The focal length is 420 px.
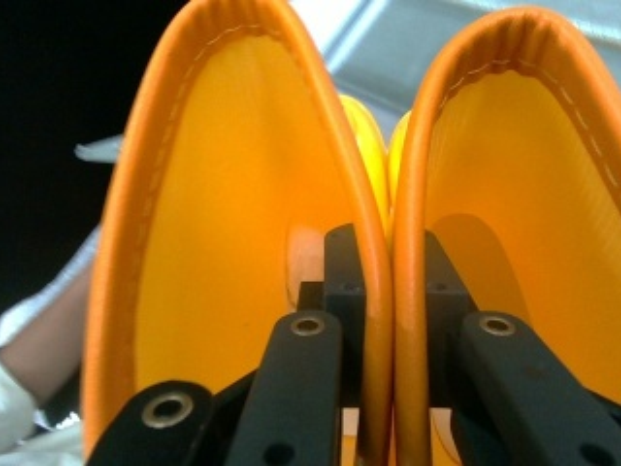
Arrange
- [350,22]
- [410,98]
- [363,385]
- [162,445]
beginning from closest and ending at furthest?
[162,445], [363,385], [410,98], [350,22]

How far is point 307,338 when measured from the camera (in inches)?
2.70

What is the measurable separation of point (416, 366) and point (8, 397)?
1.949ft

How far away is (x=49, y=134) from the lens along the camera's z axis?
3.798 ft

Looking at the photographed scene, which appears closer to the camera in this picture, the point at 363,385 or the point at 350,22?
the point at 363,385

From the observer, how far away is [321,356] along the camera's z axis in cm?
6.4

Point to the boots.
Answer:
(391,175)

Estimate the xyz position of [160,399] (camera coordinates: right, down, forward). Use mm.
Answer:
(-21, 23, 60)

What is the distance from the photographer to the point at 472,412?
6.7 cm

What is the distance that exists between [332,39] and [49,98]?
0.901 metres

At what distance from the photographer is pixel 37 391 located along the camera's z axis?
0.537 meters

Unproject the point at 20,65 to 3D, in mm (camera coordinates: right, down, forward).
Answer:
(-688, -400, 1049)

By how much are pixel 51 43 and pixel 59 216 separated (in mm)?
480

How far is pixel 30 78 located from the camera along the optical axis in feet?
3.517

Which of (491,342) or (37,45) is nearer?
(491,342)

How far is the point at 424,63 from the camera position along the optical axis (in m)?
0.473

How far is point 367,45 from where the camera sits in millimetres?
519

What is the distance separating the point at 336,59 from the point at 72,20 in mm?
870
